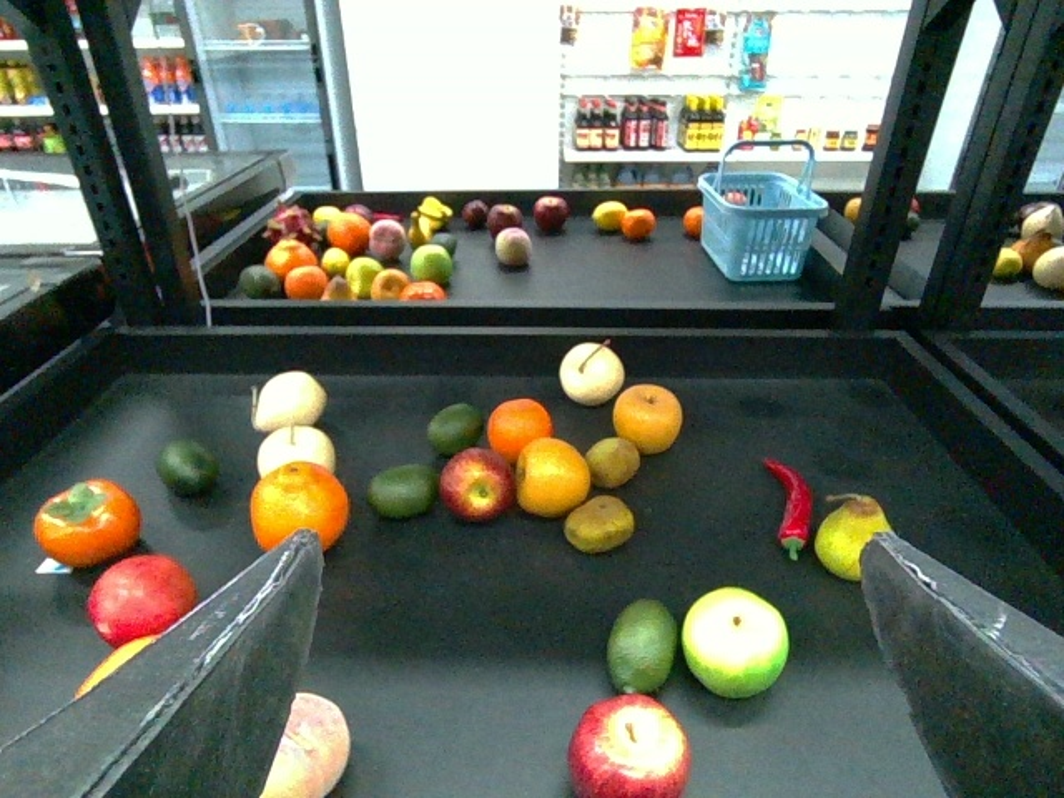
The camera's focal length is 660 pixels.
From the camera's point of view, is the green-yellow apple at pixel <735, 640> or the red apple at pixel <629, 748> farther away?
The green-yellow apple is deeper.
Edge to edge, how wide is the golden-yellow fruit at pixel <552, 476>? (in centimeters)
It measures about 8.1 cm.
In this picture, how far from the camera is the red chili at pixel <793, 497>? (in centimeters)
About 72.1 cm.
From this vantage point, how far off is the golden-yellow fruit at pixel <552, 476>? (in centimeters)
The golden-yellow fruit at pixel <552, 476> sits about 69.8 cm away.
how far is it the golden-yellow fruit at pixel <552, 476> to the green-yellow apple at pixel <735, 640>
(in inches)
About 10.0 in.
